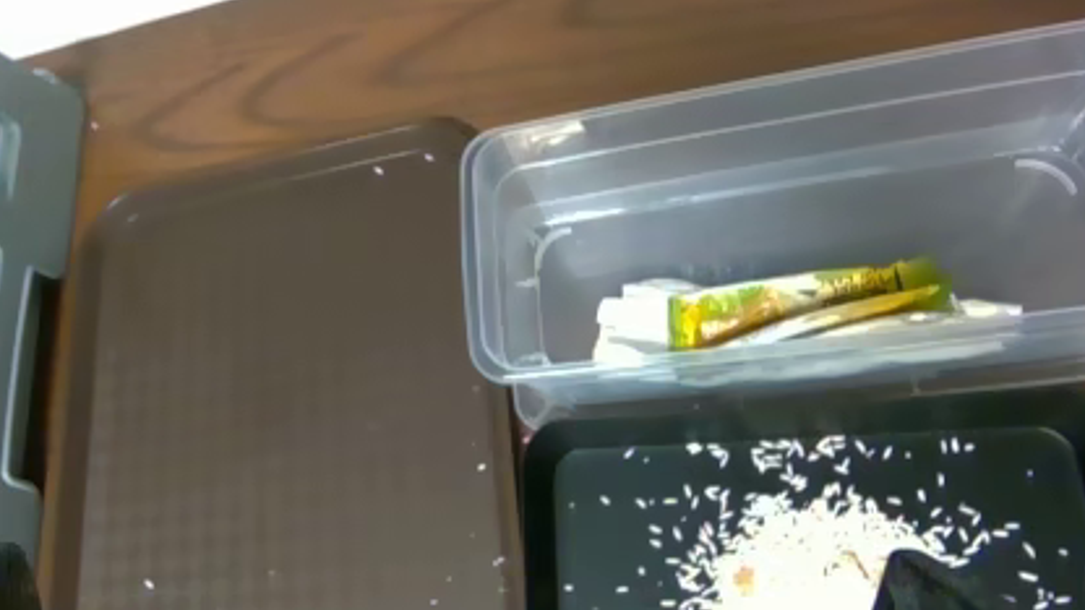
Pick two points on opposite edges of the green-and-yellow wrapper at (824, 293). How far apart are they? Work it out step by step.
Real size ~ 13.1 cm
Opposite edges: (668, 325), (939, 271)
Size in pixels = sqrt((939 - 668)**2 + (325 - 271)**2) = 276 px
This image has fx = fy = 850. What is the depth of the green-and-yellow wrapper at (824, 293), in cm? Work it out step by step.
Depth = focal length * real size / size in pixels = 850 * 13.1 / 276 = 40.3 cm
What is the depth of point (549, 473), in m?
0.461
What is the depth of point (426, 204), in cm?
54.2
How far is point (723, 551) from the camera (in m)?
0.422
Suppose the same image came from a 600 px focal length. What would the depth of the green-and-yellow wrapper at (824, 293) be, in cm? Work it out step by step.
Depth = focal length * real size / size in pixels = 600 * 13.1 / 276 = 28.5 cm
